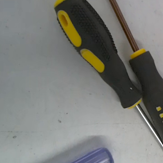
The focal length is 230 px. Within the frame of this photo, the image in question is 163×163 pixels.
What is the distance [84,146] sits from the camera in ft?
0.596

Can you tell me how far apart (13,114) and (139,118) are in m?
0.088

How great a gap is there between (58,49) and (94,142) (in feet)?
0.226

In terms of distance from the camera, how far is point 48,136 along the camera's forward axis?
17.9 cm

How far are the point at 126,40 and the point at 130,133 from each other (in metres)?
0.072

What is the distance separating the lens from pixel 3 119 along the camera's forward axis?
0.580ft

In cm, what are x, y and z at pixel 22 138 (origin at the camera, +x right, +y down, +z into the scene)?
(-3.6, 3.6, 17.8)

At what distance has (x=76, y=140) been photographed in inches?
7.14

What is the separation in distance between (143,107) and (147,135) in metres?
0.023

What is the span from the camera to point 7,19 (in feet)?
0.585

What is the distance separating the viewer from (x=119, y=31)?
0.613 feet

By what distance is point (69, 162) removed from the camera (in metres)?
0.180

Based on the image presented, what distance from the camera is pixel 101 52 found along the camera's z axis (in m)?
0.160

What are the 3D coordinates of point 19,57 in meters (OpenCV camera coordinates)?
(-0.037, -0.014, 0.179)

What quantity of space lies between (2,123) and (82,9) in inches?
3.39

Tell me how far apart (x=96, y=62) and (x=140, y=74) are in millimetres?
34

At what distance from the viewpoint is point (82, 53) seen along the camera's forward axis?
0.541 ft

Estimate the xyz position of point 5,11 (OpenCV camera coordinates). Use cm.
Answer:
(-4.3, -4.1, 17.8)
